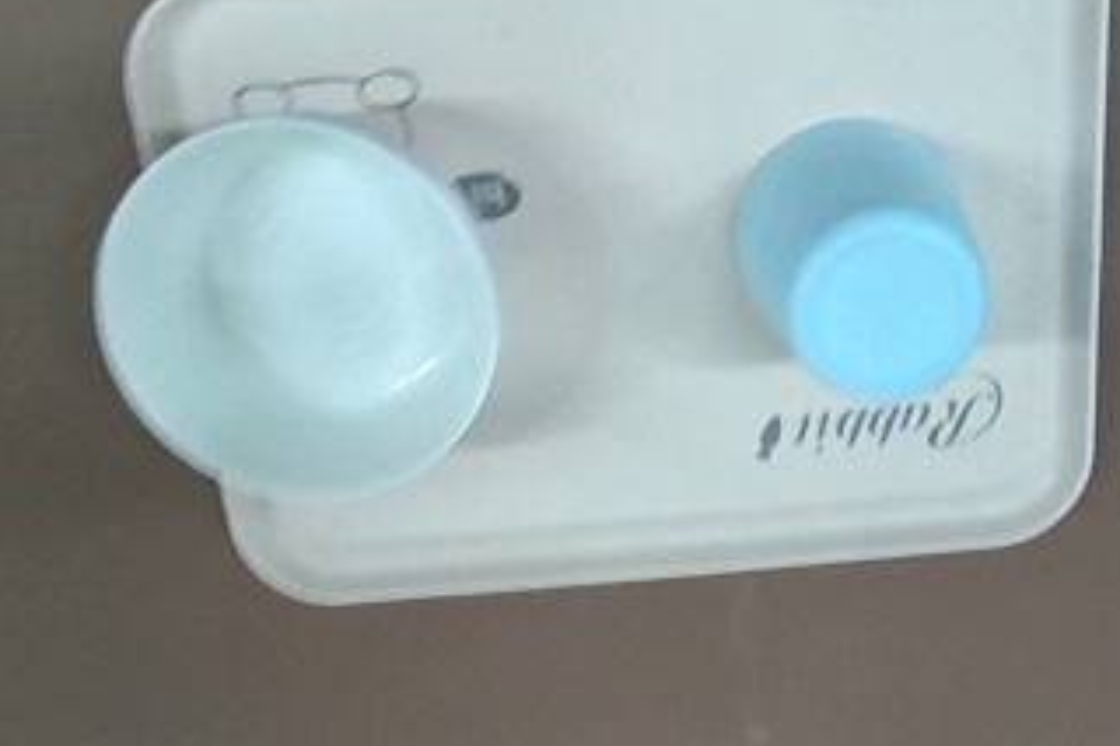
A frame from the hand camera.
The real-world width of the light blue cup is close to 63mm.
